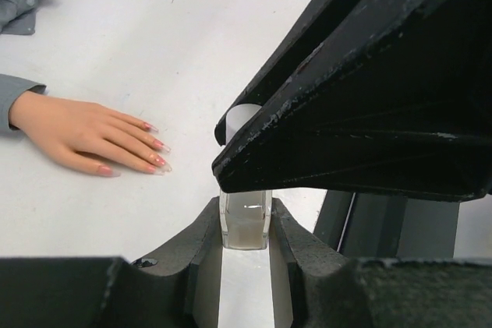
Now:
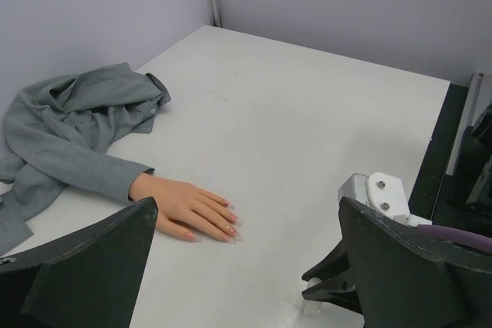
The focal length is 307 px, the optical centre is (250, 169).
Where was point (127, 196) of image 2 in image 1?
[8, 124]
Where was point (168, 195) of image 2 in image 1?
[69, 121]
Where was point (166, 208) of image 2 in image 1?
[68, 138]
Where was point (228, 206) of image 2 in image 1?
[150, 130]
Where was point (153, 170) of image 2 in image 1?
[43, 87]
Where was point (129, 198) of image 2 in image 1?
[12, 126]
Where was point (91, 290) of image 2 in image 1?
on the gripper
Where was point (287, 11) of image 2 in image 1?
out of view
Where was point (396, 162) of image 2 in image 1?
hidden
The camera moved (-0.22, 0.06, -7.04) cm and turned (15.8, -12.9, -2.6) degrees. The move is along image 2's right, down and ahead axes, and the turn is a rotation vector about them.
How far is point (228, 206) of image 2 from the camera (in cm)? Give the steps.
Match in image 1: (150, 130)
Lens distortion: small
Without the rotation = (150, 130) rotated by (-15.8, 12.9, 2.6) degrees = (223, 213)
Shift in y = 213 - 206 = 7 px, too small to triangulate
Estimated depth ≈ 49.0 cm
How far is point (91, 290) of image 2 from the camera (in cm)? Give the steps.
Match in image 1: it moves with the camera, so can't triangulate
Estimated depth ≈ 8.9 cm
